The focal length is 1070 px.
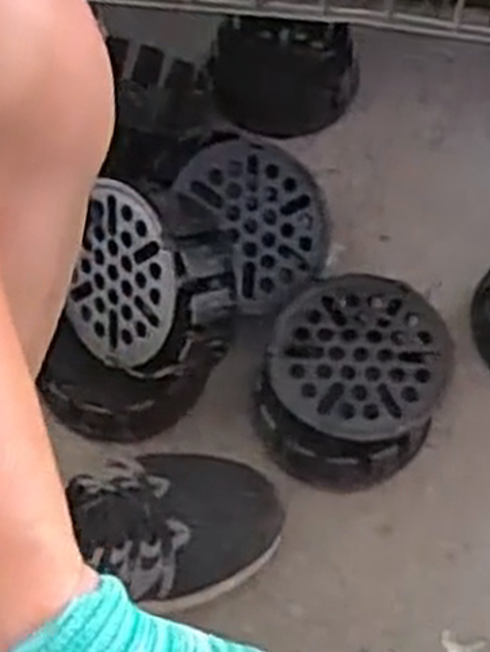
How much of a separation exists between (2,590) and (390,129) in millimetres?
710

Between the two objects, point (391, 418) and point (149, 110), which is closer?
point (391, 418)

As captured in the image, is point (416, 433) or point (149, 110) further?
point (149, 110)

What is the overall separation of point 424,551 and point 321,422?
0.382ft

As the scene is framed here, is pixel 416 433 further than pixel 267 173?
No

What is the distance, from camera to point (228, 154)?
82.6cm

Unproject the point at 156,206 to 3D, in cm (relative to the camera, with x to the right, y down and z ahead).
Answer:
(-6.1, -8.2, 73.5)

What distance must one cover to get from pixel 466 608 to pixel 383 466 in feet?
0.372

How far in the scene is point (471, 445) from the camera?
798 mm

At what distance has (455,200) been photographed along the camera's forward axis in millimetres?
887

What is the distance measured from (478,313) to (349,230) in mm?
140

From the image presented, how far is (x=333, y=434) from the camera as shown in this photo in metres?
0.760

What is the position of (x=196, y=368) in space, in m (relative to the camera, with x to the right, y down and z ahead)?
(-0.034, 0.030, 0.771)

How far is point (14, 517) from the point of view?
28.3 centimetres

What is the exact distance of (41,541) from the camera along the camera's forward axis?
11.22 inches

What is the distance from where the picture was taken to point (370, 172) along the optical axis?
2.980 ft

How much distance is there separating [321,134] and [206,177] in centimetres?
15.4

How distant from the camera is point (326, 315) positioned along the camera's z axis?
2.623ft

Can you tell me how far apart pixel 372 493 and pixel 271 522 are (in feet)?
0.286

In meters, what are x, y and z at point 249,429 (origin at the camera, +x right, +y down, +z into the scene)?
(0.004, 0.078, 0.811)

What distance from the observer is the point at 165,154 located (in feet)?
2.795
